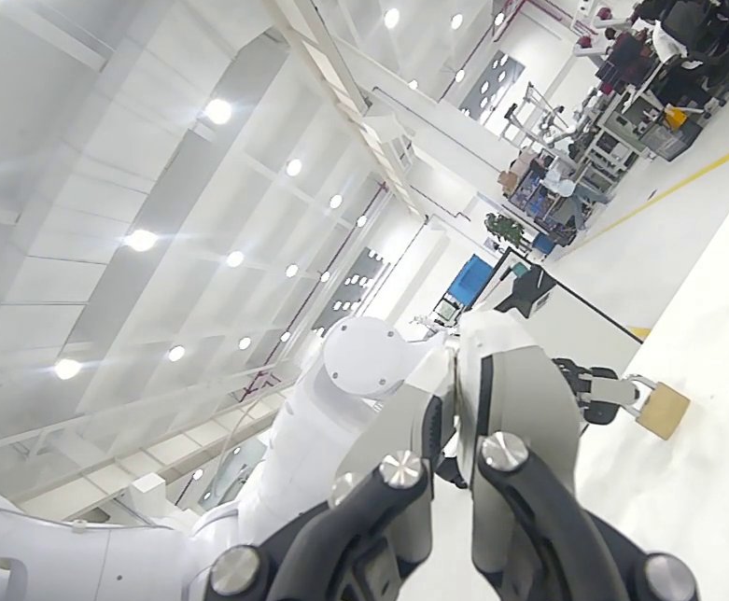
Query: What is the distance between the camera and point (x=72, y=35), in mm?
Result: 2794
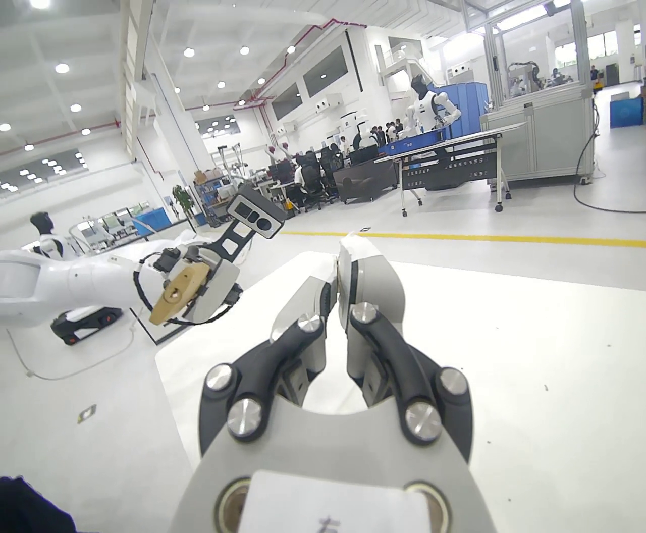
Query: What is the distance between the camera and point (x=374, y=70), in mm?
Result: 5218
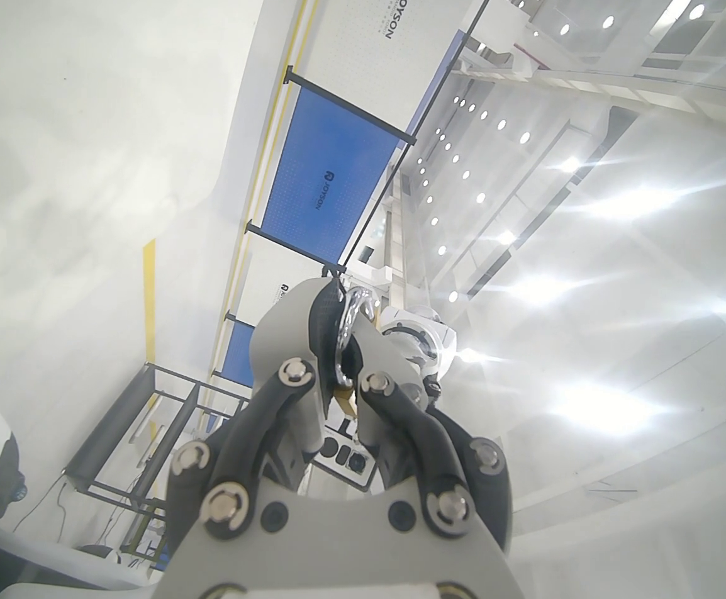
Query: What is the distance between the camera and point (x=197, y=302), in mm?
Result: 2660
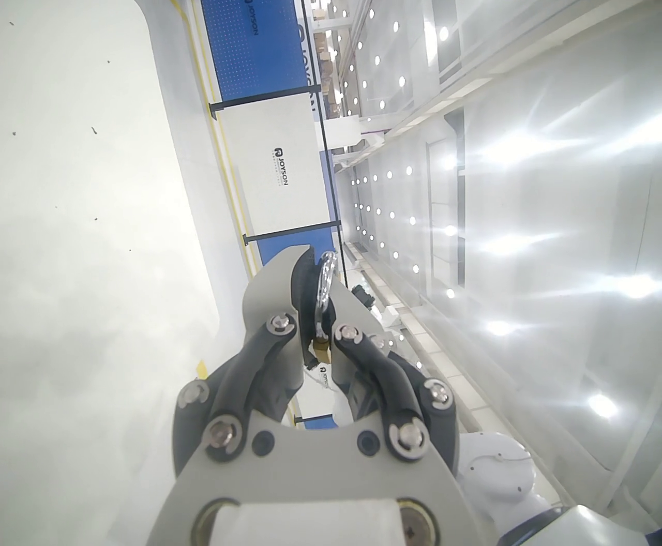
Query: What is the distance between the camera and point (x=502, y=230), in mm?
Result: 3914
